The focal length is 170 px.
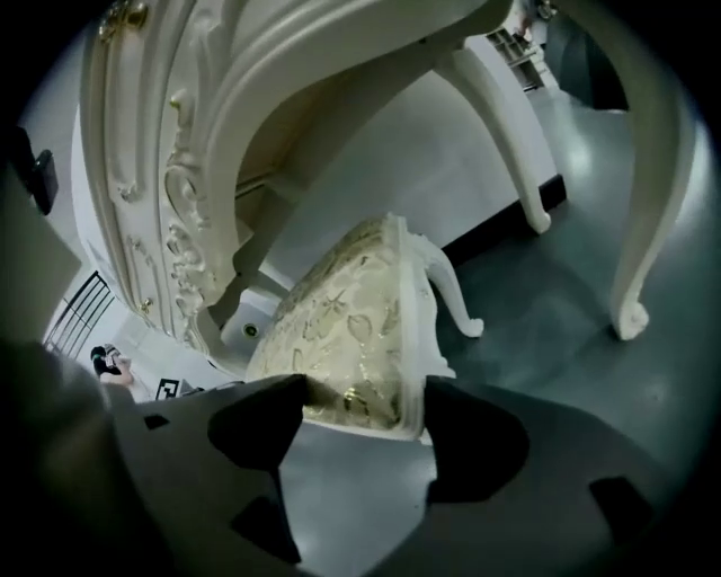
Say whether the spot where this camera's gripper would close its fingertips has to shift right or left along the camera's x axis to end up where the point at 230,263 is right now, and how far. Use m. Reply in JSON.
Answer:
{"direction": "left", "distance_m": 0.139}

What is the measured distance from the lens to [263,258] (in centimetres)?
56.9

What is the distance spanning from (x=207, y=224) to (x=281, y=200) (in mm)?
371

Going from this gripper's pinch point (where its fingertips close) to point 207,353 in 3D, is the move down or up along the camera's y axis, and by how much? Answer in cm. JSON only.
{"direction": "down", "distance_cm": 9.5}

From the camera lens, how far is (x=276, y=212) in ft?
1.421

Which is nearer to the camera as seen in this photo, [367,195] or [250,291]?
[367,195]

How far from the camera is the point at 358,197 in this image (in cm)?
46.2

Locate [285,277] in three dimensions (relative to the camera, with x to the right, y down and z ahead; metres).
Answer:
(-0.340, -0.050, 0.729)

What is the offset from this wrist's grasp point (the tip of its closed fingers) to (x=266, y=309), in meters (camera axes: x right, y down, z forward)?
(-0.478, 0.052, 0.697)

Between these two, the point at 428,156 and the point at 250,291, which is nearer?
the point at 428,156

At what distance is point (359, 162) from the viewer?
390 mm

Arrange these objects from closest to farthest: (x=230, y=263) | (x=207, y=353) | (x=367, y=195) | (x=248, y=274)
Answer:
(x=230, y=263), (x=207, y=353), (x=367, y=195), (x=248, y=274)

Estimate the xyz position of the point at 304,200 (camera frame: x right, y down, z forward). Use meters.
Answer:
(-0.171, -0.269, 0.468)

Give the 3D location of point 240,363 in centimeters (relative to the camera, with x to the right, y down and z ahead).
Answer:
(-39.3, 24.3, 46.2)

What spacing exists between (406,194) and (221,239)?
47.0 cm

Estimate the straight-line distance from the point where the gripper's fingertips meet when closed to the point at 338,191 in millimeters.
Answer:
483

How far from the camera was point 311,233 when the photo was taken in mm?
560

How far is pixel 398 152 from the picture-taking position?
0.365 metres

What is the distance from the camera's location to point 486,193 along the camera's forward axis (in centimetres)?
40.9

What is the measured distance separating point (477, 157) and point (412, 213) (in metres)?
0.248

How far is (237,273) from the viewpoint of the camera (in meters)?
0.575

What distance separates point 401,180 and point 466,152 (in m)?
0.198

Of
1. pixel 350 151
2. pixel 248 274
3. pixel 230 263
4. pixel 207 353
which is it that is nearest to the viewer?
pixel 230 263

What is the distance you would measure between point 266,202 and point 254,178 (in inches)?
6.32

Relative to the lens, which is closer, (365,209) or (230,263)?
(230,263)

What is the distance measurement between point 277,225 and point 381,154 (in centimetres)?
35.5

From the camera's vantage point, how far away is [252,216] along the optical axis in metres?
0.432
